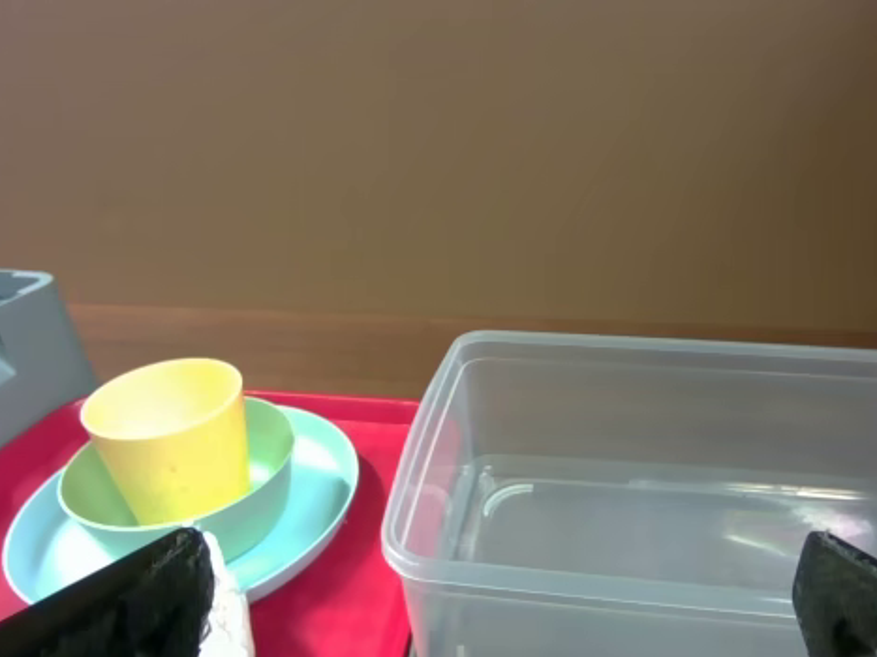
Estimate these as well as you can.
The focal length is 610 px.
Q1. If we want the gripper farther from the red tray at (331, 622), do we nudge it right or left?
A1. right

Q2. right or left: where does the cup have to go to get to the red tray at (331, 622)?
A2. right

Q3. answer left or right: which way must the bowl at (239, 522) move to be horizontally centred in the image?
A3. right

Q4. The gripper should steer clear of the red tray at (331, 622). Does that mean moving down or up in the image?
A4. up

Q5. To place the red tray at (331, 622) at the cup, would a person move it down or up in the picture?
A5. up

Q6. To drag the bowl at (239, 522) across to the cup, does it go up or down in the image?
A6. up

